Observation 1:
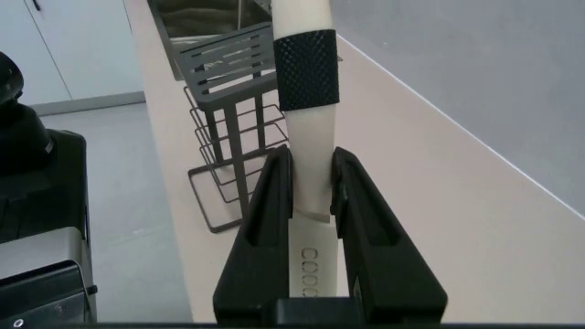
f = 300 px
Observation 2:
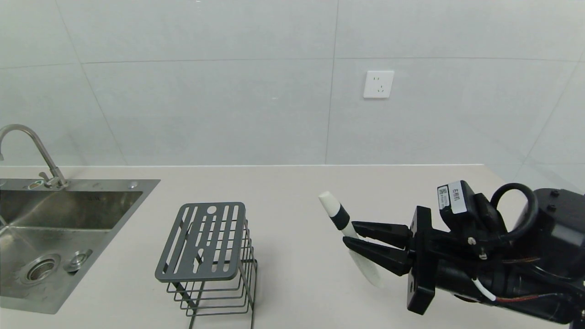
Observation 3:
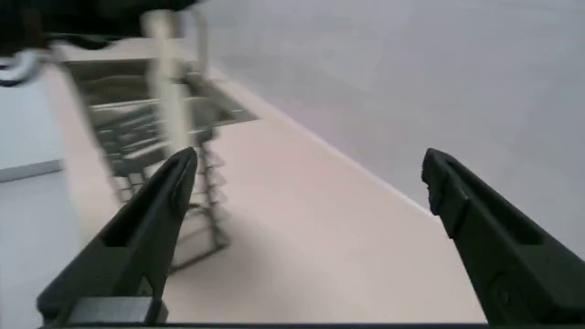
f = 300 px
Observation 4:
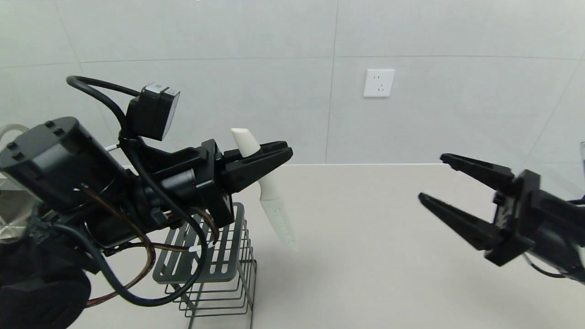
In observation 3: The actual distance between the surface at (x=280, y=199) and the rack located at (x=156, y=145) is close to 10.6 inches.
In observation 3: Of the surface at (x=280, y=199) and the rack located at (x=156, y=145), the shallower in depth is the rack located at (x=156, y=145).
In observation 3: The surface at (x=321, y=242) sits 18.9 inches from the camera.
